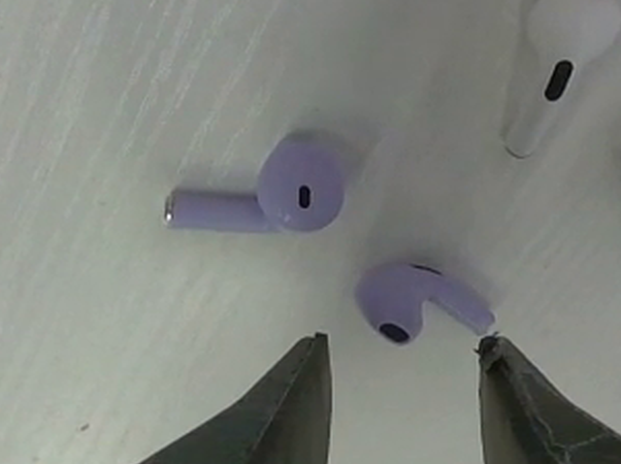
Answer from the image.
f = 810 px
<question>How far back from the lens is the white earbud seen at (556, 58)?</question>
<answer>141 millimeters</answer>
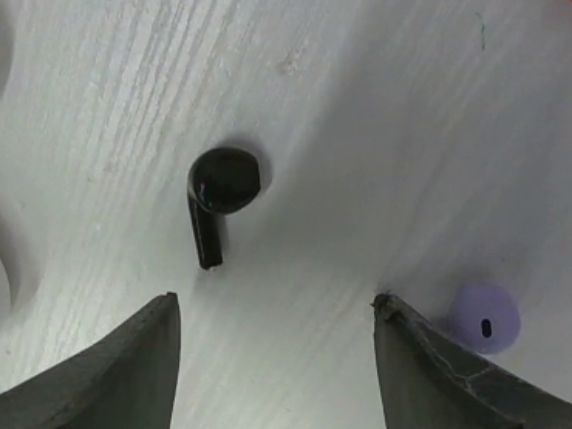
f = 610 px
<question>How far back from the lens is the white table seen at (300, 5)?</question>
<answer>126 millimeters</answer>
